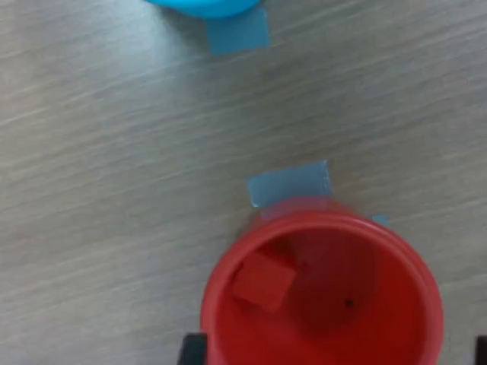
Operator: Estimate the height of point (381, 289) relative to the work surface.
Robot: 18 mm
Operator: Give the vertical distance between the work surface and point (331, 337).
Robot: 15 mm
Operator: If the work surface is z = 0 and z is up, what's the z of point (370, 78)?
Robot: 0 mm
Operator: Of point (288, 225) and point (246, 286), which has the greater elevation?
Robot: point (288, 225)
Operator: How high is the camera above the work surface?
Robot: 247 mm
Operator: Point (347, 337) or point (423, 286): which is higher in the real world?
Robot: point (423, 286)
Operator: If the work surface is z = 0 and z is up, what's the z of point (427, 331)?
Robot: 73 mm
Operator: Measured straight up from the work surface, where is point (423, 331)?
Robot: 70 mm
